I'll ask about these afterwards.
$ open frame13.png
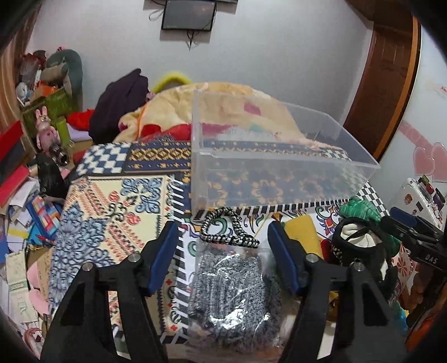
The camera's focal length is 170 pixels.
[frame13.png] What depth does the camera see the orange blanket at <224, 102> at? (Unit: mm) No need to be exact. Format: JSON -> {"result_mm": 246}
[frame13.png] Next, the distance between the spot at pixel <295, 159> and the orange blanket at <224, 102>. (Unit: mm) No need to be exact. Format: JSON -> {"result_mm": 161}
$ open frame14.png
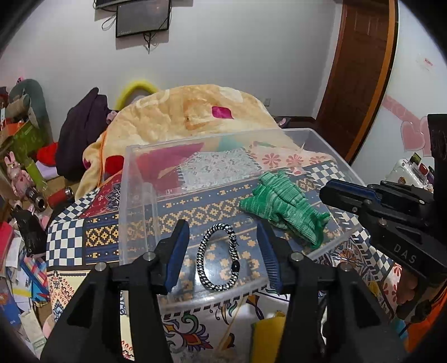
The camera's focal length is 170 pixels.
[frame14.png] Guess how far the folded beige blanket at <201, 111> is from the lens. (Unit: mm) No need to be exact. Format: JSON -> {"result_mm": 625}
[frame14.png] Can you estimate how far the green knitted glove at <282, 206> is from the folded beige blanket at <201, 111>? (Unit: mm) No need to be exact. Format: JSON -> {"result_mm": 551}
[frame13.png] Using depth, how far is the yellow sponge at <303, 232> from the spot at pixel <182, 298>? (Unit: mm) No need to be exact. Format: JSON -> {"result_mm": 109}
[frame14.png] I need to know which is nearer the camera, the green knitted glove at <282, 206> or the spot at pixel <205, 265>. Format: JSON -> {"result": "spot at pixel <205, 265>"}
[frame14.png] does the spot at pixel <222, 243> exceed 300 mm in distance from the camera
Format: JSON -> {"result": false}
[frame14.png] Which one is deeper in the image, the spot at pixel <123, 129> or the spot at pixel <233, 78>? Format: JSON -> {"result": "spot at pixel <233, 78>"}
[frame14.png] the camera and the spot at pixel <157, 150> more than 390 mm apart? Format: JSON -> {"result": false}
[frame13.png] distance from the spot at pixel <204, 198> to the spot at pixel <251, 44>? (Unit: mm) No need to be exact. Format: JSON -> {"result_mm": 1581}
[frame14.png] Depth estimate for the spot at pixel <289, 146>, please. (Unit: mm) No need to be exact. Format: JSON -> {"result_mm": 245}
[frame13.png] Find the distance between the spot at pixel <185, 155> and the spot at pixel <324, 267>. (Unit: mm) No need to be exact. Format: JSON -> {"result_mm": 215}
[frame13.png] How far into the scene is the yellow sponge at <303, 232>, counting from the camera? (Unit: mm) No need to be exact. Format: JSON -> {"result_mm": 120}
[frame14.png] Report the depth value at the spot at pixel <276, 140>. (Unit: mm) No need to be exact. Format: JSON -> {"result_mm": 228}
